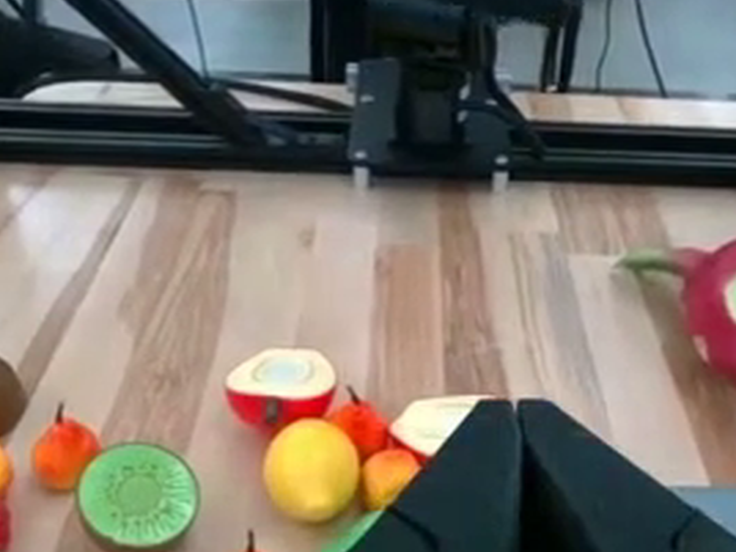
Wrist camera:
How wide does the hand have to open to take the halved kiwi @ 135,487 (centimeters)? 5.0 cm
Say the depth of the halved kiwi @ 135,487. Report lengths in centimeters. 38.3 cm
